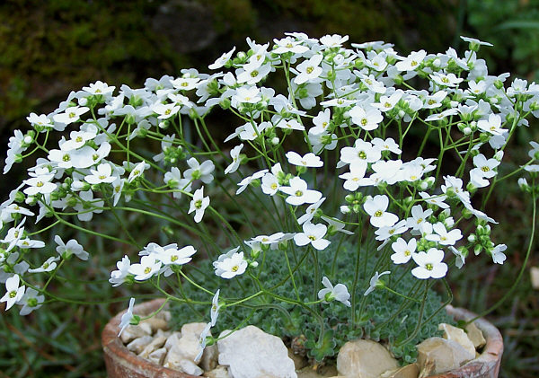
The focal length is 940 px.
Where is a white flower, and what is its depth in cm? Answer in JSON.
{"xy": [175, 255], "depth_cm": 37.8}
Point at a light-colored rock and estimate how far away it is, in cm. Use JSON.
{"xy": [442, 355], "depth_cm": 41.5}
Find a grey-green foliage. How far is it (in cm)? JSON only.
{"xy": [329, 312], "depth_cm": 43.1}
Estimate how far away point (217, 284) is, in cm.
46.7
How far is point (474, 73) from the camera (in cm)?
44.1
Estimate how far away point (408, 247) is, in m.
0.37
